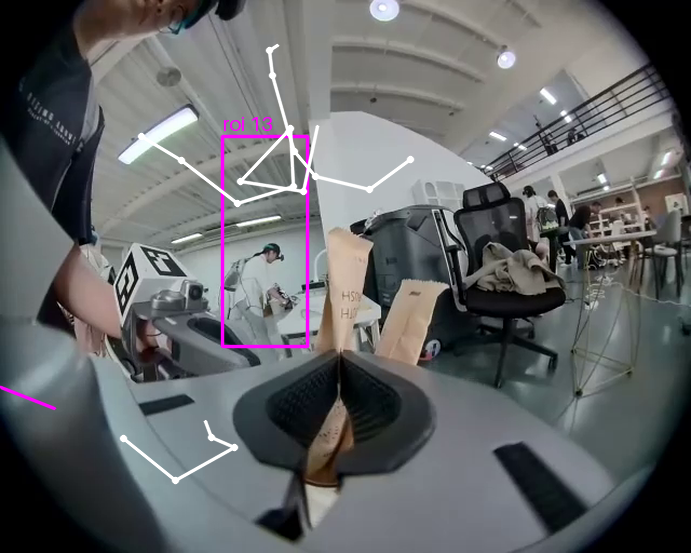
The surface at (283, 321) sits 72.7 centimeters from the camera.
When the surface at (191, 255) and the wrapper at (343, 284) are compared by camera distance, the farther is the surface at (191, 255).
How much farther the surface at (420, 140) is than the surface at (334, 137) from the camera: 100.8 centimeters.
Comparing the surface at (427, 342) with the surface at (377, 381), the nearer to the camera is the surface at (377, 381).
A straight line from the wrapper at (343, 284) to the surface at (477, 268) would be 120.8 centimeters long.
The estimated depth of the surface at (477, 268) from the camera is 90.6 centimeters.
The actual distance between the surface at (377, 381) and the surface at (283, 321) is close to 74.0 centimeters.
